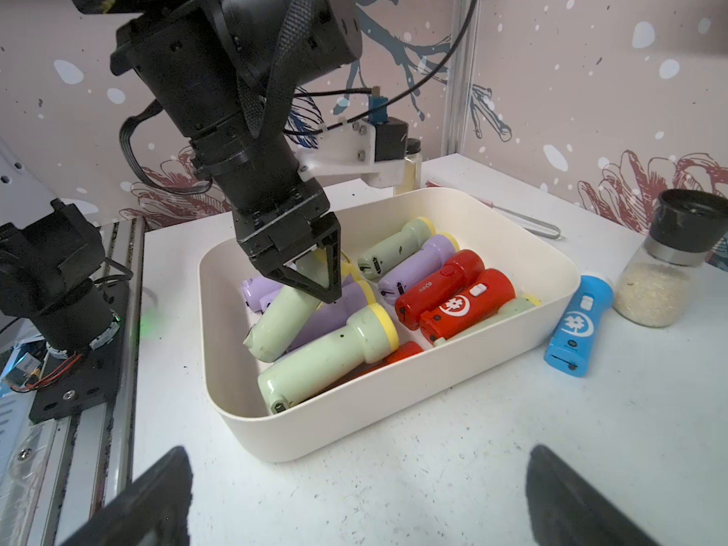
How far is point <398, 39> from me, looking through this camera in centimetres?
Answer:
about 70 centimetres
Point <10, 422> and point <641, 314>: distance in centimetres?
Answer:
about 65 centimetres
Point <10, 422> is it farther from camera than point <455, 126>?
Answer:
no
Tell me if point <641, 314> is farther away than point <53, 245>.
Answer:
yes
If you measured from the camera, would point <151, 61> or point <405, 6> be closer?
Answer:
point <151, 61>
Length of the straight line joining point <398, 39> and point <455, 126> in centimetres?
Answer:
about 24 centimetres
